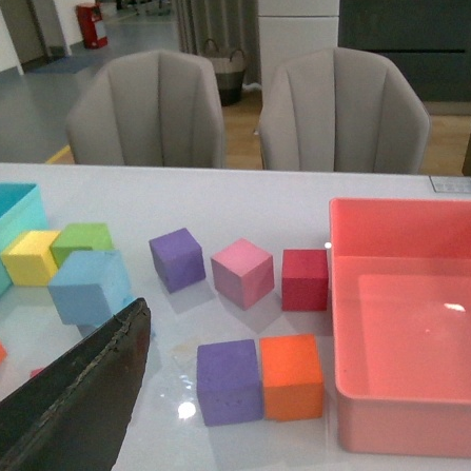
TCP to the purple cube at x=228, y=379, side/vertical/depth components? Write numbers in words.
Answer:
Seven centimetres left, then twenty-six centimetres down, then twenty centimetres forward.
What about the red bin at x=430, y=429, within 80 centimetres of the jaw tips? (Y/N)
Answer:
Y.
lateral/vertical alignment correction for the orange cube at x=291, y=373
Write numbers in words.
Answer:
One centimetre left, then twenty-six centimetres down.
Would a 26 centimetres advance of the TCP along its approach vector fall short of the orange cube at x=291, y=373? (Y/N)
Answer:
N.
